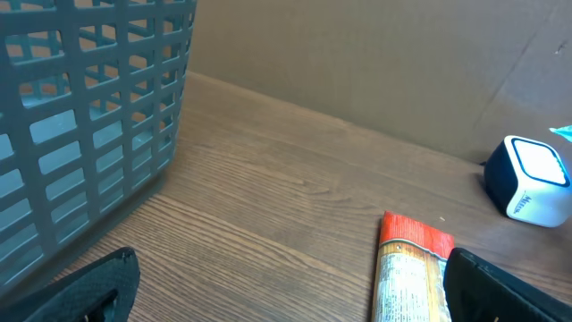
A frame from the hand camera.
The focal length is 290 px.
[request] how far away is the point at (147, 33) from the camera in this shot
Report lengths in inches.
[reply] About 8.5in.
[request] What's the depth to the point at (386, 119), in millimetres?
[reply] About 603mm.
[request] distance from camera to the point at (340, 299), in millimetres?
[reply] About 272mm.
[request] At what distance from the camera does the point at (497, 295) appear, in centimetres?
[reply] About 6.4cm.
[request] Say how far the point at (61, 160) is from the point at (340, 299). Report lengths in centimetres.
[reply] About 25.0cm.
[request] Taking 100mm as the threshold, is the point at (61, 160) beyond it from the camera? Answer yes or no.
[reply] Yes.
